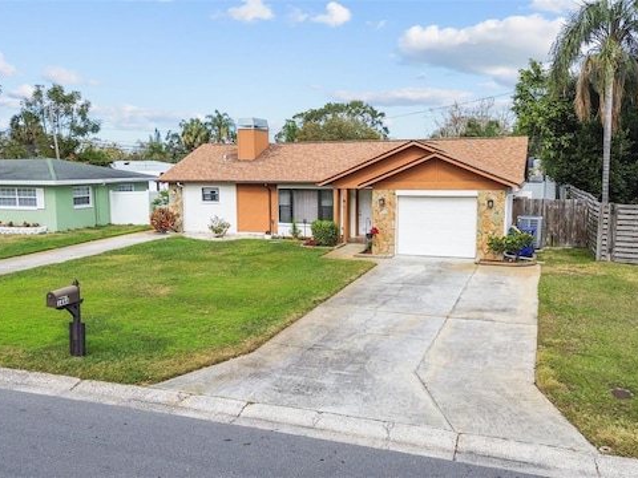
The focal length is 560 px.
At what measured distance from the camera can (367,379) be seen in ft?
23.6

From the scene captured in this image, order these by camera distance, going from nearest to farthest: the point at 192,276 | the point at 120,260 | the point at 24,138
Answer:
the point at 192,276, the point at 120,260, the point at 24,138

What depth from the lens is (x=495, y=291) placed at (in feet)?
40.5

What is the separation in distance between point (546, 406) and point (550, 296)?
576cm

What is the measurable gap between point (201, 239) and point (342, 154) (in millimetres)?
6501

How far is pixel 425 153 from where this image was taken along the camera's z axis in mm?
17210

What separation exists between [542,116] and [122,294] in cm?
2101

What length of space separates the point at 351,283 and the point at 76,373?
7.19 metres

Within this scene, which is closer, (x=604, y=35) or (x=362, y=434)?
(x=362, y=434)

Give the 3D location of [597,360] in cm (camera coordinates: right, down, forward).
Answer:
(375, 164, 768)

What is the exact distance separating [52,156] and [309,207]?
1394 inches

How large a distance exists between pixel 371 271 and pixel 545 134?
15525 mm

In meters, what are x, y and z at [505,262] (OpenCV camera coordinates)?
(5.21, 0.65, 15.85)

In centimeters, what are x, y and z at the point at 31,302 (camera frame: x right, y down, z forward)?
(-587, 129, 1130)

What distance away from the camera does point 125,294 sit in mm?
12018

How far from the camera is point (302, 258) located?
55.0 feet

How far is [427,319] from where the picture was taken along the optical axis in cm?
1006

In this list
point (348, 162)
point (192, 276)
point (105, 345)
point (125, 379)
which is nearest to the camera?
point (125, 379)

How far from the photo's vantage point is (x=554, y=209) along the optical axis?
1882 cm

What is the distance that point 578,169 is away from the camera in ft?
85.4

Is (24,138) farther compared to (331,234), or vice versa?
(24,138)

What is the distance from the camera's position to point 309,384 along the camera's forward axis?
23.0 ft

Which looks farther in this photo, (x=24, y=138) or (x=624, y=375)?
(x=24, y=138)
